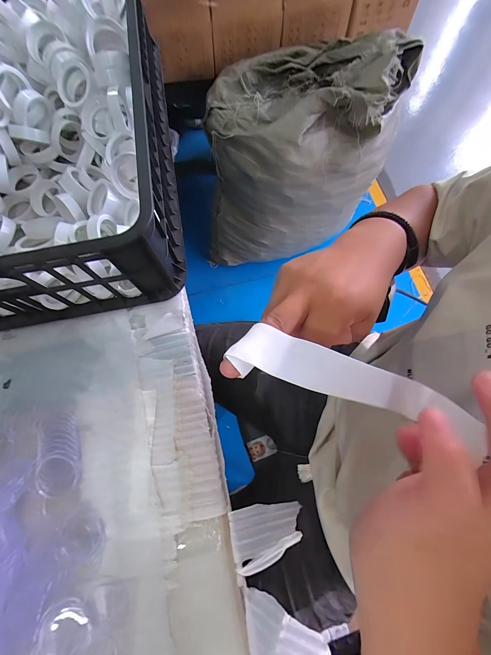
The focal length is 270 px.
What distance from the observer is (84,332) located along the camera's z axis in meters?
0.353

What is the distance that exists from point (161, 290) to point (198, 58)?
2.768ft

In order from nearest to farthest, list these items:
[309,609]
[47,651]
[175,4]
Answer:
[47,651], [309,609], [175,4]

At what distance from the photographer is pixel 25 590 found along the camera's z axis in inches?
10.58

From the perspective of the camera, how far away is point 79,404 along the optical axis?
32.8 cm

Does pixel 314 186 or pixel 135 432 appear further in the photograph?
pixel 314 186

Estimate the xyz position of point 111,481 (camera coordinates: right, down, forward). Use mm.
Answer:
(-152, 174, 304)

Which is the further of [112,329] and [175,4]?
[175,4]

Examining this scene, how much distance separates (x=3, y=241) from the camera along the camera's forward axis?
0.378 m

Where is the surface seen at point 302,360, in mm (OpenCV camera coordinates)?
(34, 20, 159)

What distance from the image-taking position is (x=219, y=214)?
40.03 inches

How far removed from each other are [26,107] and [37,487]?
48.8cm

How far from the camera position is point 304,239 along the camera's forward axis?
101.7cm

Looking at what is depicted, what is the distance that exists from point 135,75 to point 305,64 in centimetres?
66.9

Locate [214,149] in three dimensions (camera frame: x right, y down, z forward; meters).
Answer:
(-0.088, -0.514, 0.775)

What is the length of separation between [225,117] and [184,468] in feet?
2.738

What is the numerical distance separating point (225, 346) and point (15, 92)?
476mm

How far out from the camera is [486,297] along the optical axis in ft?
0.676

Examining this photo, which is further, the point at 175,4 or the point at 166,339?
the point at 175,4

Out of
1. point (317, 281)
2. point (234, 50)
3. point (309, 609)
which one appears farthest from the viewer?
point (234, 50)

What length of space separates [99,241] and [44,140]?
275mm

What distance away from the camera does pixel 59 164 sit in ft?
1.328

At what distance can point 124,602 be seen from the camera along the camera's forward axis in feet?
0.883
